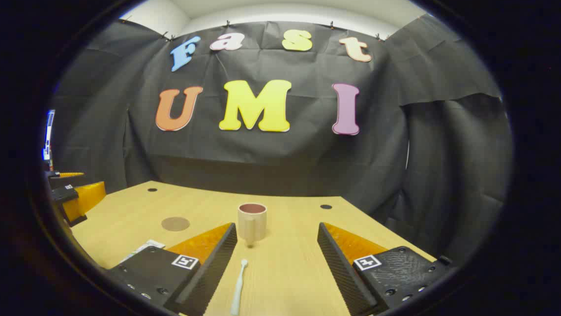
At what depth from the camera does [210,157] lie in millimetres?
733

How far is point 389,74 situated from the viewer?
0.659 metres

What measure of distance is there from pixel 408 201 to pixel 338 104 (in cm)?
74.4

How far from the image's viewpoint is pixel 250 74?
2.352ft

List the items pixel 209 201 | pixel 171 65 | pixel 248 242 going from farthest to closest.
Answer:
pixel 171 65, pixel 209 201, pixel 248 242

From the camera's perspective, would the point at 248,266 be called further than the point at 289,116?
No

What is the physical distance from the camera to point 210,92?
2.379 ft

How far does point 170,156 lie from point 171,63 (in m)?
0.744

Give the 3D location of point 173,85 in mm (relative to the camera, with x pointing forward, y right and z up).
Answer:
(704, -660, 506)

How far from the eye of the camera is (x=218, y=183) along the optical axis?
75.0 cm

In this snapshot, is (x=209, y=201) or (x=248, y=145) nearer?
(x=209, y=201)

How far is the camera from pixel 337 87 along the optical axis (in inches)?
27.11

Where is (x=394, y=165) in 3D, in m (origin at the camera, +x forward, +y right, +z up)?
(0.718, 0.644, -0.048)

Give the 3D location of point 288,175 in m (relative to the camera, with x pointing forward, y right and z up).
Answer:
(0.771, 0.039, -0.098)

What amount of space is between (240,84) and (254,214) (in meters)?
0.714

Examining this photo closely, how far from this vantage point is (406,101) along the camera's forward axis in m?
0.617

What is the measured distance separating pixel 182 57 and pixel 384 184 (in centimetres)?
156.5

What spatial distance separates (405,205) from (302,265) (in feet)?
2.603

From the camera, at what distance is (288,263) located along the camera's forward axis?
0.918 ft

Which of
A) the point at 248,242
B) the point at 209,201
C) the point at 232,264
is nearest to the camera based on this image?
the point at 232,264

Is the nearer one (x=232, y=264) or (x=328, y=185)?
(x=232, y=264)

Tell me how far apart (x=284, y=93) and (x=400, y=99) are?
2.262 feet

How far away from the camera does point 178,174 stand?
0.726 meters
